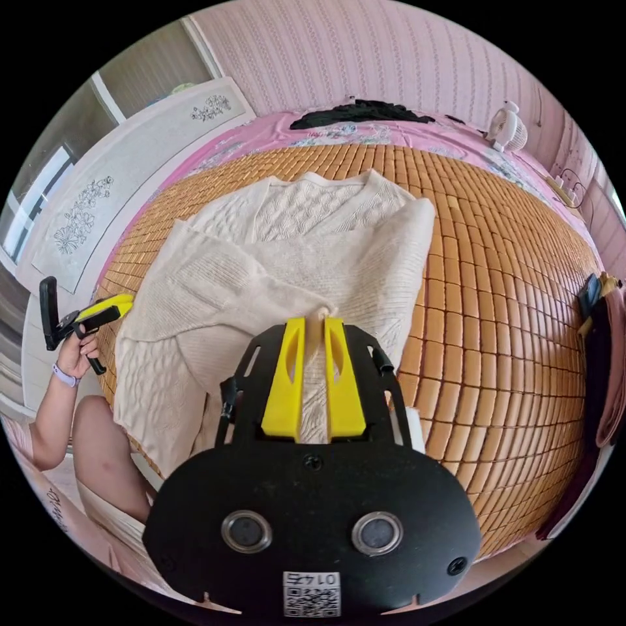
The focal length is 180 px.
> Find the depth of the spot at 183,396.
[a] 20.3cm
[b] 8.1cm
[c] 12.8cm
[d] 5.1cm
[a]
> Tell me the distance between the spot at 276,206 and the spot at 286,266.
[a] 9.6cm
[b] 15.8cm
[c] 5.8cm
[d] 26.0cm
[b]
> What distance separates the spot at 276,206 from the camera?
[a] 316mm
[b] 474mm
[a]
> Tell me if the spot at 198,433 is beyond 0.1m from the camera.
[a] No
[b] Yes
[b]
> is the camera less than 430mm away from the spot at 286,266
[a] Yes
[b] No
[a]
